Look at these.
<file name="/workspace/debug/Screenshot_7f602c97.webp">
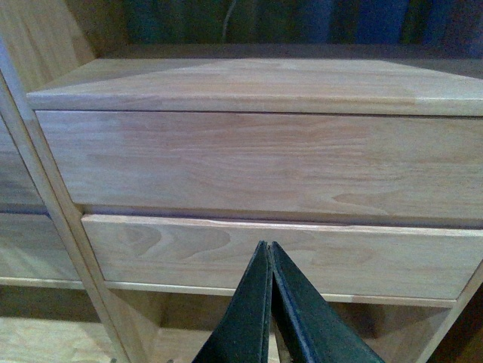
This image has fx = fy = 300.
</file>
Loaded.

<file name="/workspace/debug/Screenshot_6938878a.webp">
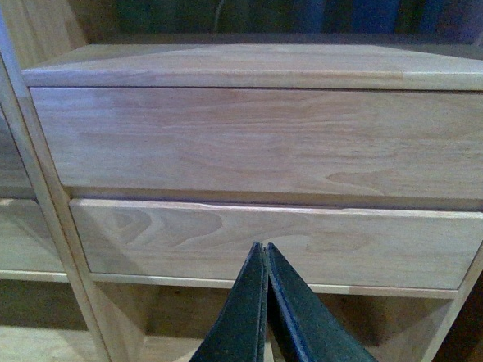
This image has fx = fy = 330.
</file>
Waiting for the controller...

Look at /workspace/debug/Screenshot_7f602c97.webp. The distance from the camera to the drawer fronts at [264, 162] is 13.4 inches.
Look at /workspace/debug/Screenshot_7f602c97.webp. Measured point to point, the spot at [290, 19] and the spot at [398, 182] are 17.5 inches apart.
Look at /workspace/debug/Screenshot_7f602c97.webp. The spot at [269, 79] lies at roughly 13.8 inches from the camera.
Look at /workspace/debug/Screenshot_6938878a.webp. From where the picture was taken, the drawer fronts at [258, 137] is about 14.5 inches away.
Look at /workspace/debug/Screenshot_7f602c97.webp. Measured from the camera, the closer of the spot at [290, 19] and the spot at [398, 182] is the spot at [398, 182].
